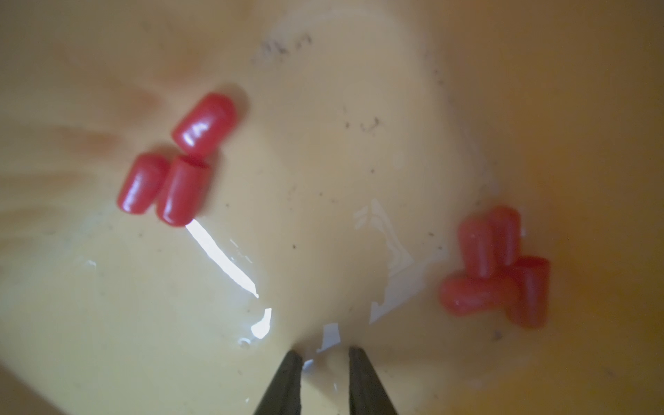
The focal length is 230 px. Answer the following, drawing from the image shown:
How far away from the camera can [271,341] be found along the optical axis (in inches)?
3.56

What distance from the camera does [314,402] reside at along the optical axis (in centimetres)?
9.6

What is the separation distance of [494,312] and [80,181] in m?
0.149

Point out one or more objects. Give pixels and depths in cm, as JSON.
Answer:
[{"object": "blurred red group", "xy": [495, 265], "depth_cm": 7.9}]

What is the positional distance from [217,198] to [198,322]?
0.156 feet

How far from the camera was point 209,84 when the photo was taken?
0.069m

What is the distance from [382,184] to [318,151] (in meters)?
0.023

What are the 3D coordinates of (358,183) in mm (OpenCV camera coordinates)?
(8, -7, 75)

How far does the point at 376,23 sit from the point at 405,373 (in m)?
0.114

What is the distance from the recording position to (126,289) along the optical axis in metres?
0.084

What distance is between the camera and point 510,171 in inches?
3.04

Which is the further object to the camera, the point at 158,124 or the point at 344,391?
the point at 344,391

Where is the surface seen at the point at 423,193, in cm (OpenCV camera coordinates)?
(2.9, -0.4, 7.6)

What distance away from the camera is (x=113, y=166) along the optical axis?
2.89 inches

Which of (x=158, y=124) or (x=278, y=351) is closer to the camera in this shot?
(x=158, y=124)

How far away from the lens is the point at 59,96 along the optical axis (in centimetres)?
6.8

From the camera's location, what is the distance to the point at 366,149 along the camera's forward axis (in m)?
0.075
